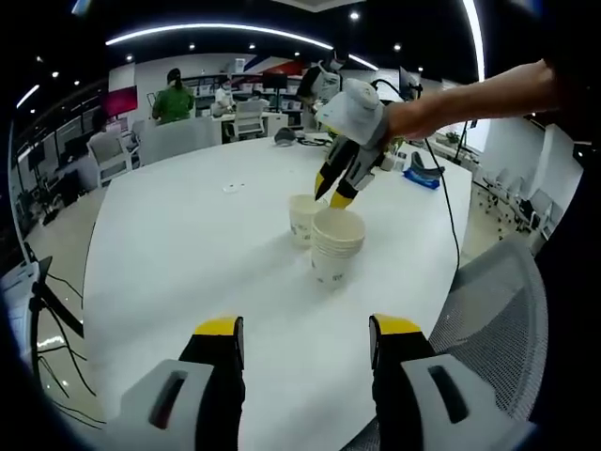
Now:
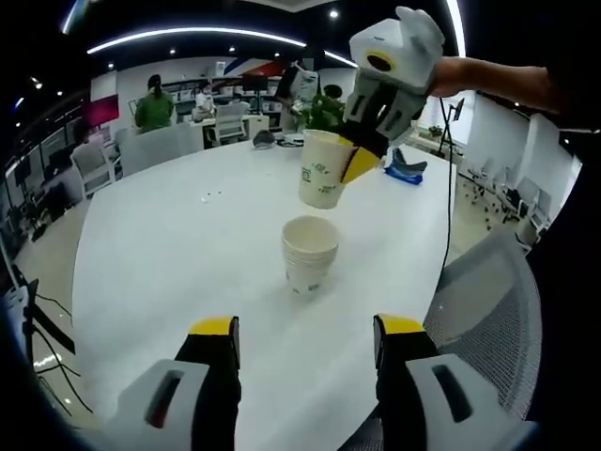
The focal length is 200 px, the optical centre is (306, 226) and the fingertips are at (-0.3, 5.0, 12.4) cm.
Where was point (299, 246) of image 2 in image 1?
[330, 234]
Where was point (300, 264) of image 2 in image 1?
[328, 253]
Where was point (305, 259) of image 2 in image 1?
[332, 249]
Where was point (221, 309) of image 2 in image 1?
[239, 299]
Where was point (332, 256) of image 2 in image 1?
[358, 247]
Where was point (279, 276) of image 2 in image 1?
[302, 266]
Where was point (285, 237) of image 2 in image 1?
[315, 225]
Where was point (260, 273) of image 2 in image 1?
[282, 264]
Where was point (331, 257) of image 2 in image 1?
[356, 248]
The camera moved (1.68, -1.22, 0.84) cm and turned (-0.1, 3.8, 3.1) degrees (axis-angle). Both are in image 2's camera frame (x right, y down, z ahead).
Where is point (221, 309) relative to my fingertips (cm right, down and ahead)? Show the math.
Match in image 1: (239, 299)
Lens distortion: too large to triangulate
Depth by eye: about 26.7 cm
Right of the camera: about -13.1 cm
Down from the camera: about 12.8 cm
Offset = (right, down, depth) - fingertips = (-13.1, 12.8, 26.7) - (-0.3, 5.0, 12.4) = (-12.8, 7.8, 14.3) cm
Would closing now pinch that exact spot? no
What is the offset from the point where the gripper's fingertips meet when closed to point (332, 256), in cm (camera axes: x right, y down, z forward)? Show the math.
Match in image 1: (358, 247)
Lens distortion: too large to triangulate
Depth by eye: about 24.6 cm
Right of the camera: about 3.3 cm
Down from the camera: about 3.9 cm
Offset = (right, down, depth) - fingertips = (3.3, 3.9, 24.6) - (-0.3, 5.0, 12.4) = (3.6, -1.1, 12.2) cm
Would closing now pinch that exact spot? no
